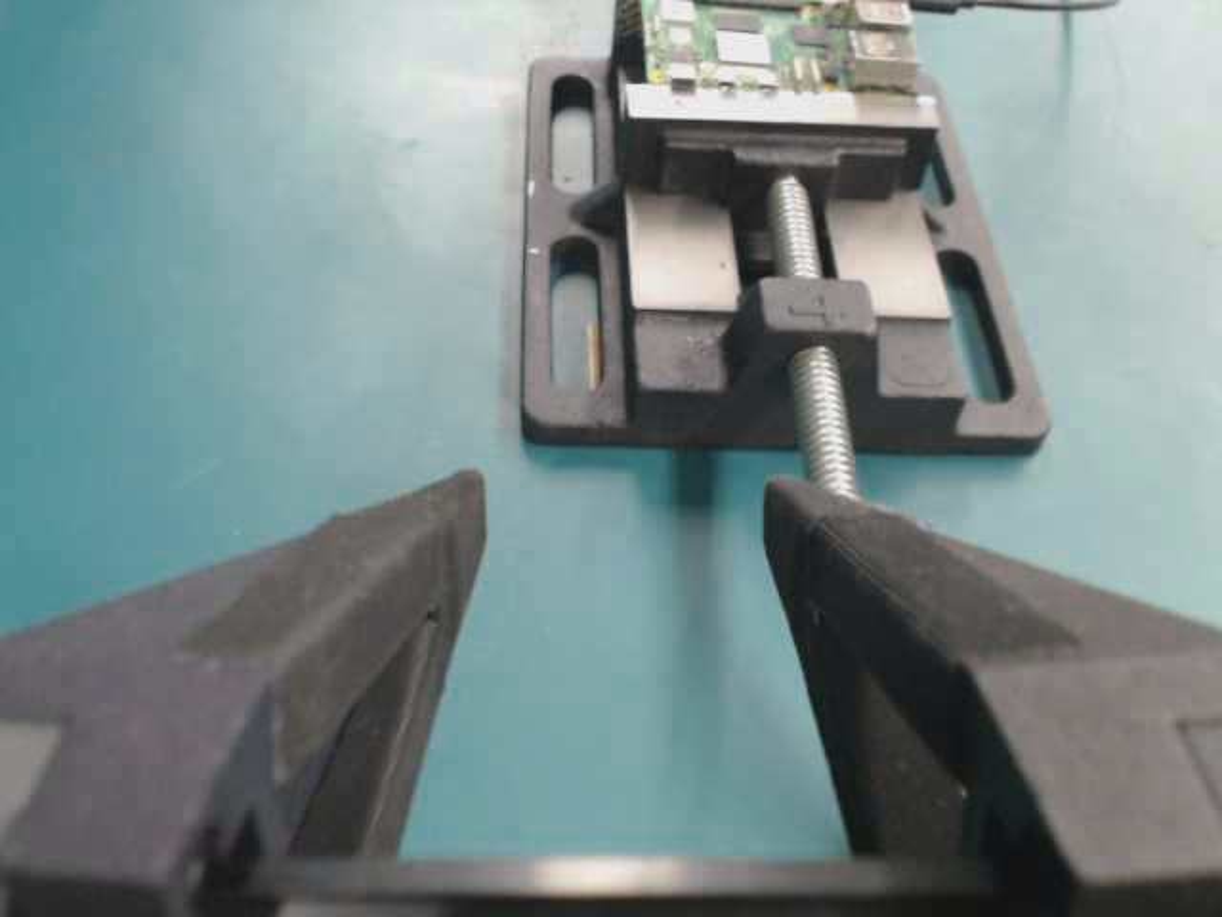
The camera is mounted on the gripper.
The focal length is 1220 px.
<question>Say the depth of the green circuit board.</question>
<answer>41.4 cm</answer>
